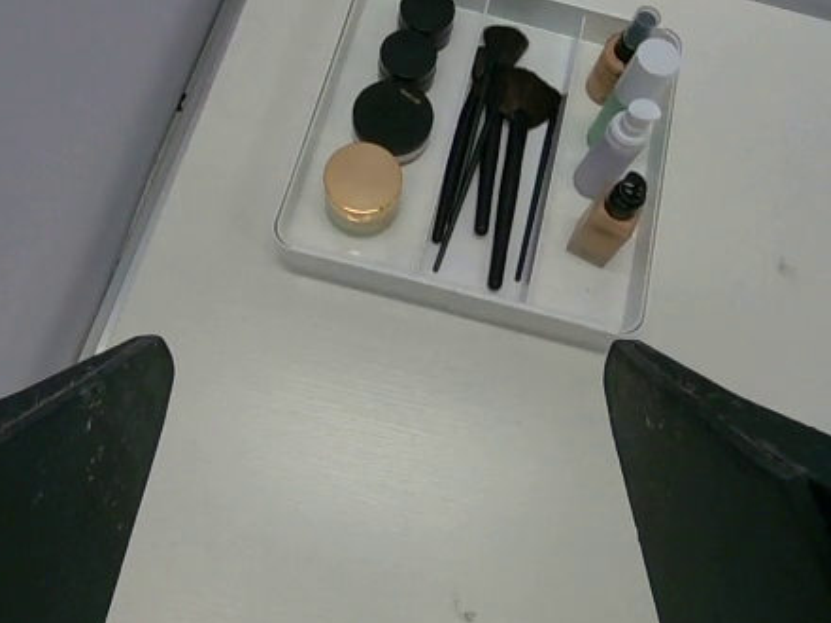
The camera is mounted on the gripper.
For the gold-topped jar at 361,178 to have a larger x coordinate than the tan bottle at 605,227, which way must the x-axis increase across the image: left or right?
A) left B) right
A
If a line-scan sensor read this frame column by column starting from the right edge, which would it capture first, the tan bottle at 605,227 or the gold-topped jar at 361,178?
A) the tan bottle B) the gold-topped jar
A
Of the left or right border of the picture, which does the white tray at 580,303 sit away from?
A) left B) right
A
